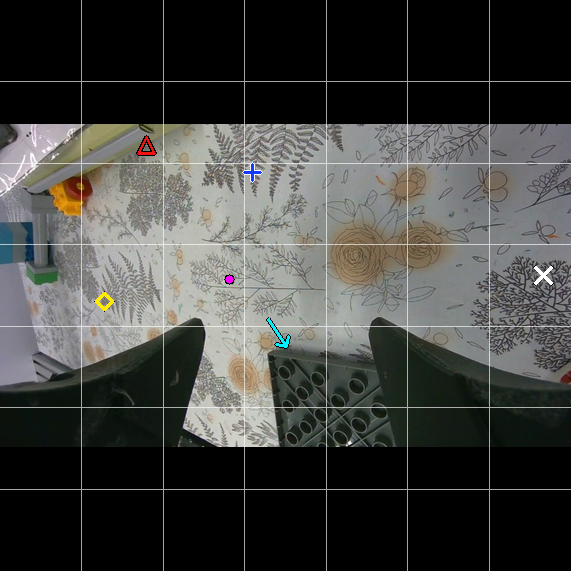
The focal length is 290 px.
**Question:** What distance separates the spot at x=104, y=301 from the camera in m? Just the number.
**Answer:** 0.428

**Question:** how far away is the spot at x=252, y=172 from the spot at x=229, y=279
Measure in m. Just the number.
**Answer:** 0.100

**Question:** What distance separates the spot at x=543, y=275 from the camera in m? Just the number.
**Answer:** 0.154

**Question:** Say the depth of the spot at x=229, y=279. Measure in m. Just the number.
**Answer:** 0.280

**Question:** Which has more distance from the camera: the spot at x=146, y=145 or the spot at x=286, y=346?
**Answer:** spot at x=146, y=145

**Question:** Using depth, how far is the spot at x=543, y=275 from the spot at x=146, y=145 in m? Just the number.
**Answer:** 0.356

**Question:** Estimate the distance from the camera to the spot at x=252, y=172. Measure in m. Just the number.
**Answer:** 0.241

